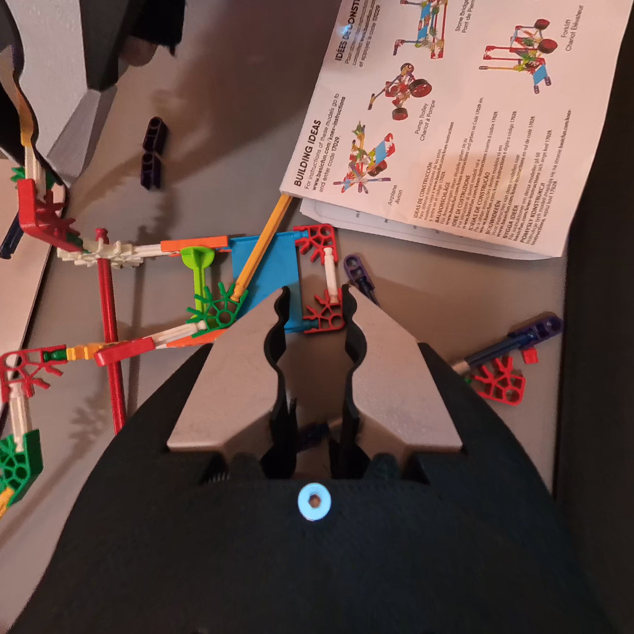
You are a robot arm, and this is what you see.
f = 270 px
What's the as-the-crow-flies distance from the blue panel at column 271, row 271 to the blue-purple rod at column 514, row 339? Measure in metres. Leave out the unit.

0.134

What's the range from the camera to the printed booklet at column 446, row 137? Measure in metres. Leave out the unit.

0.142

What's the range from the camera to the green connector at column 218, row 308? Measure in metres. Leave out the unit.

0.146

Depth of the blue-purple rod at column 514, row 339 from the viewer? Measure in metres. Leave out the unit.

0.134

